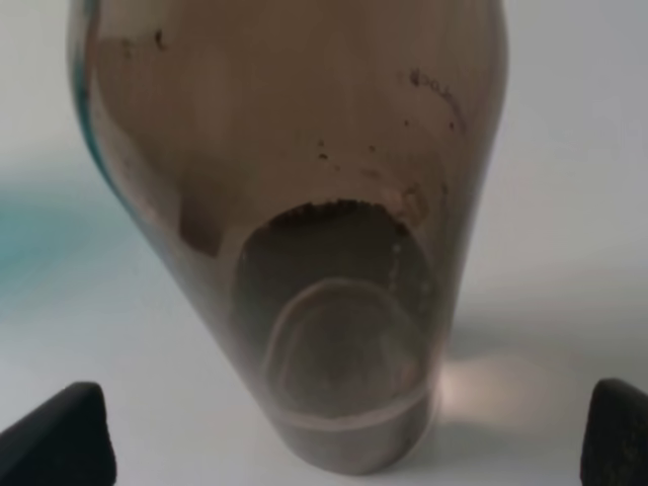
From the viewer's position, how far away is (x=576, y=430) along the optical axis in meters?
0.22

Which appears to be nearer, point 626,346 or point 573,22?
point 626,346

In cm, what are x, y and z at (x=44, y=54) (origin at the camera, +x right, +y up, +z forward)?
(-15.4, 10.4, 33.9)

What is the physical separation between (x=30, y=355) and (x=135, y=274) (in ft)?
0.17

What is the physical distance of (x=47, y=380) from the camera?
0.24 m

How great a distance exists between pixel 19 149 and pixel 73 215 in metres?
0.05

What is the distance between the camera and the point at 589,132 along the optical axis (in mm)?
286

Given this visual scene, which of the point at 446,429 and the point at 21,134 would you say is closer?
the point at 446,429

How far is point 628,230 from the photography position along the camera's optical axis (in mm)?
259

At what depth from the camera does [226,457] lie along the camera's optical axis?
22.4cm

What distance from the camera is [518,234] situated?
26.2 centimetres

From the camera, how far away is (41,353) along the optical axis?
250 millimetres

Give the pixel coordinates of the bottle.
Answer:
[304, 203]

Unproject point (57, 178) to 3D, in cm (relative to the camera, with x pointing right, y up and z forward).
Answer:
(-12.8, 3.1, 29.5)

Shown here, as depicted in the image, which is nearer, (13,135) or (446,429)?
(446,429)

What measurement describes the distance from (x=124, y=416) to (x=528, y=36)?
0.26 meters

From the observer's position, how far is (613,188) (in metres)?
0.27

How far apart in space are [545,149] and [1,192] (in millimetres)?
254
